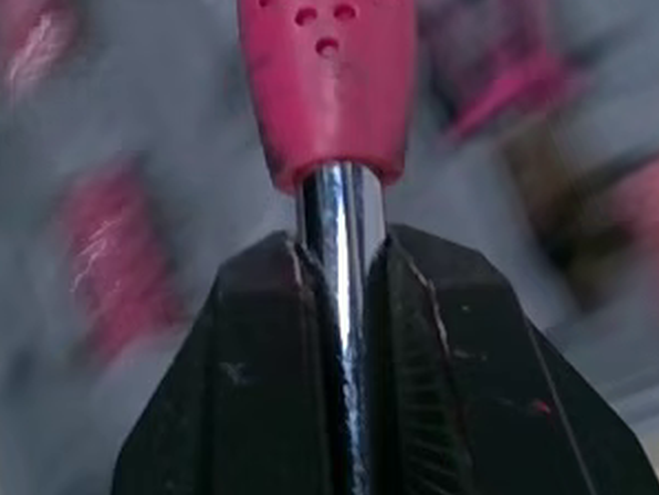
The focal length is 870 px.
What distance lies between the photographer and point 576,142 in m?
0.26

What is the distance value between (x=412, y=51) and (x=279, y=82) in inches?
0.68

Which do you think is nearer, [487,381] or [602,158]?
[487,381]

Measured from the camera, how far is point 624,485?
63 mm

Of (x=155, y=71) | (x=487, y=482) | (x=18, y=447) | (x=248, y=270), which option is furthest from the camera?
(x=155, y=71)

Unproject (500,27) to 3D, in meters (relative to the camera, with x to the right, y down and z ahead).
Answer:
(0.051, -0.067, 0.263)

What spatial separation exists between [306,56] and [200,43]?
0.16 metres

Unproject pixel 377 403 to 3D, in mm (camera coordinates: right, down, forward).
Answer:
(4, 15, 83)

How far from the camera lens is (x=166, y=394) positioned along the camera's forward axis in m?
0.07

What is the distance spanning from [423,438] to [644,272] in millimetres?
188

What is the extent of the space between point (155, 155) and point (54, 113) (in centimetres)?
3.1

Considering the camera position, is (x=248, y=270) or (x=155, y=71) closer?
(x=248, y=270)

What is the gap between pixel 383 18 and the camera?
100 mm

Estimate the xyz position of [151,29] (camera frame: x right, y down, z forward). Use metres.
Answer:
(-0.052, -0.063, 0.244)

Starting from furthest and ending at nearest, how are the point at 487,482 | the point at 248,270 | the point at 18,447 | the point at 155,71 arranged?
the point at 155,71 → the point at 18,447 → the point at 248,270 → the point at 487,482

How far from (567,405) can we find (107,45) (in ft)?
0.67

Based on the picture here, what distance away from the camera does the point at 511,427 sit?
0.210ft

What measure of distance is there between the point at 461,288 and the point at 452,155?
0.17 m

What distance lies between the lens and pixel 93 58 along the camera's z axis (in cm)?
23.9

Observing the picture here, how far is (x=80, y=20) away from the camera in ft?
0.79

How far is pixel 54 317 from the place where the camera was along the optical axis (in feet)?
0.71

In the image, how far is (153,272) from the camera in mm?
224
